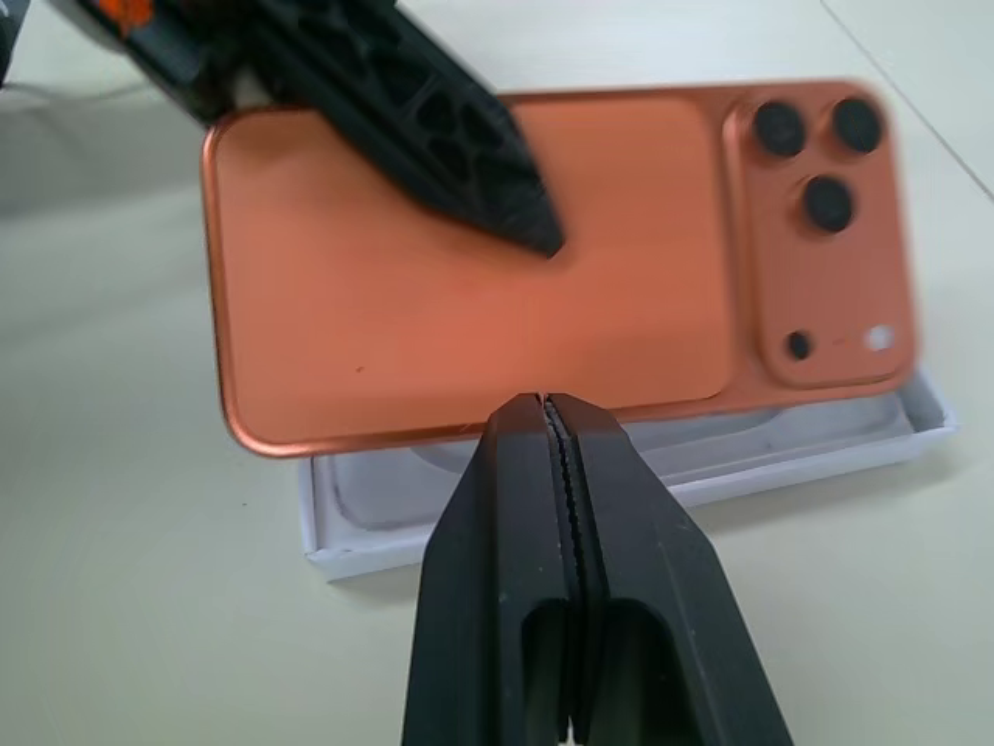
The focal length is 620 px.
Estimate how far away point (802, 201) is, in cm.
13.3
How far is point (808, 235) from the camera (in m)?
0.134
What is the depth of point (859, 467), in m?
0.183
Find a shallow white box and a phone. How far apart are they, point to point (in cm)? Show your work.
Shallow white box: pixel (370, 505), depth ≈ 17.3 cm
Phone: pixel (726, 275), depth ≈ 13.2 cm
Gap across the image ≈ 10.3 cm
Depth gap = 17.3 − 13.2 = 4.1 cm
Total distance = √(gap across the image² + depth gap²) = √(10.3² + 4.1²) = 11.1 cm
